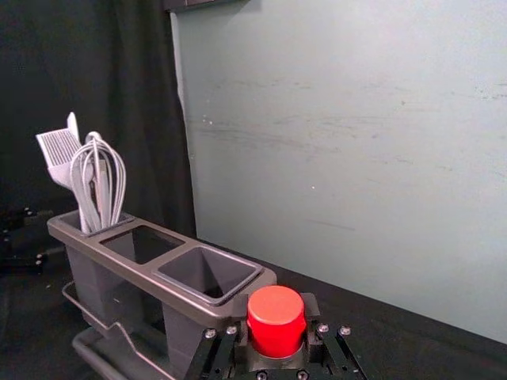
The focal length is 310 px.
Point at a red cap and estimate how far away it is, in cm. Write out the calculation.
Position in the image: (277, 324)
Endpoints: (276, 286), (276, 357)
Size in pixels = 357 - 286 = 71 px
Physical size ≈ 3.0 cm
Depth = focal length * physical size / size in pixels = 310 * 3.0 / 71 = 13.1 cm
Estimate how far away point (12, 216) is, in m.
0.409
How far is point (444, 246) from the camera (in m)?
0.651
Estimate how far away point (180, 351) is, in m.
0.237
